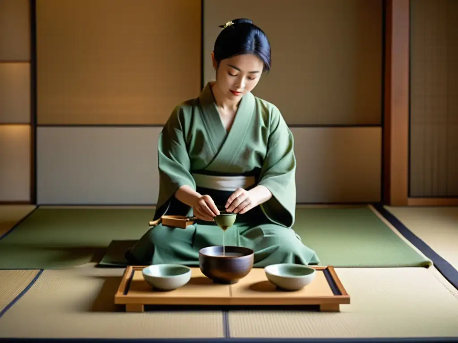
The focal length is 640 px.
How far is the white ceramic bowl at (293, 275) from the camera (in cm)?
252.0
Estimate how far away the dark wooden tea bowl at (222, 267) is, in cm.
254.5
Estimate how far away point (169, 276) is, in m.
2.514
